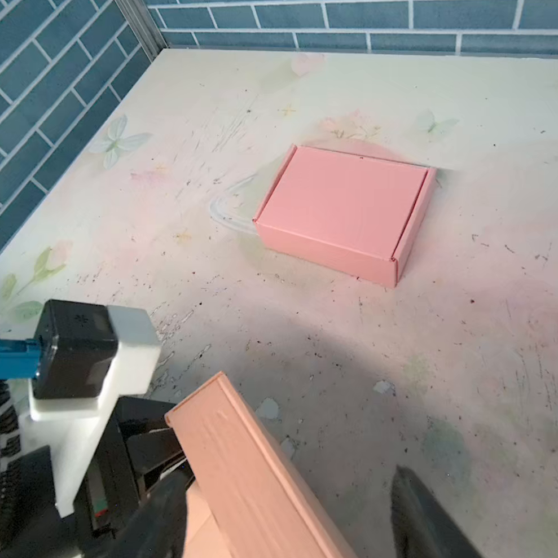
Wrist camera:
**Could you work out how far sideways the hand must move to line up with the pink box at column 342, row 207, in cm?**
6.3 centimeters right

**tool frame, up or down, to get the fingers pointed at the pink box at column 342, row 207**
down

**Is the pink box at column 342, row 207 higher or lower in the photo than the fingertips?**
higher

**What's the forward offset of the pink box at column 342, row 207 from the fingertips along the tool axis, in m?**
around 0.294 meters

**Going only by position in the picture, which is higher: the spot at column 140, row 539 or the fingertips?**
the fingertips

